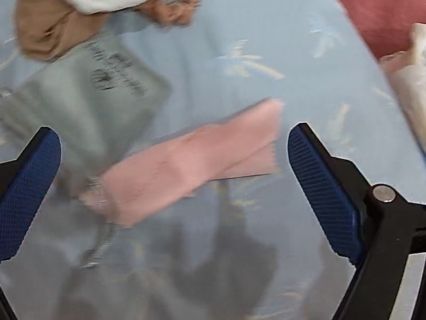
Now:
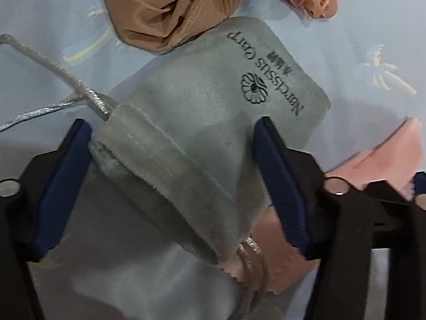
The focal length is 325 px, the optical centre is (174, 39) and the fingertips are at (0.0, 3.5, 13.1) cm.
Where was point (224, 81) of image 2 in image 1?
[79, 76]
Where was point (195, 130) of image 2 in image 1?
[60, 109]
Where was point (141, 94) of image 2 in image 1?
[26, 86]
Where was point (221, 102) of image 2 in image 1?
[77, 90]
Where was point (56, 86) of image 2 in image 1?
out of view
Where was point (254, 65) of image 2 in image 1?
[102, 63]
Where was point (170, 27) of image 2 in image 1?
[51, 43]
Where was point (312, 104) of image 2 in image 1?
[154, 89]
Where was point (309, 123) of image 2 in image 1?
[153, 103]
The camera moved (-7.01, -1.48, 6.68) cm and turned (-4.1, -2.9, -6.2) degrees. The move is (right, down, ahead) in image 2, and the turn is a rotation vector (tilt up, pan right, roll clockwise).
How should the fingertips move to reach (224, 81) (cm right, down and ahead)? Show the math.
Match in image 1: (79, 76)
Lens distortion: small
Without the rotation = (79, 76) rotated by (4.1, 2.9, 6.2) degrees = (95, 43)
Shift in x = 95 - 224 = -129 px
Pixels from centre = 95 - 174 = -79 px
Depth = (focal length * move right - pixels from centre * move ahead) / shift = (325 * (-7.01) - (-79) * 6.68) / (-129) = (-2278.25 - (-527.72)) / (-129) = -1750.53 / (-129) = 13.6 cm
Right of the camera = (x - centre x) * depth / focal length = (224 - 174) * 13.6 / 325 = 2.1 cm
Down from the camera = (y - centre y) * depth / focal length = (81 - 39) * 13.6 / 325 = 1.8 cm
From the fingertips = (right, down, depth) - fingertips = (2.1, 1.8, 13.6) - (0.0, 3.5, 13.1) = (2.1, -1.7, 0.5) cm
Between the fingers? maybe
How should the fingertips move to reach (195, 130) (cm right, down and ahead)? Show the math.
Match in image 1: (60, 109)
Lens distortion: too large to triangulate
Depth by eye ~ 11.5 cm
Right of the camera = (x - centre x) * depth / focal length = (195 - 174) * 11.5 / 325 = 0.7 cm
Down from the camera = (y - centre y) * depth / focal length = (130 - 39) * 11.5 / 325 = 3.2 cm
From the fingertips = (right, down, depth) - fingertips = (0.7, 3.2, 11.5) - (0.0, 3.5, 13.1) = (0.7, -0.3, -1.6) cm
Between the fingers? yes
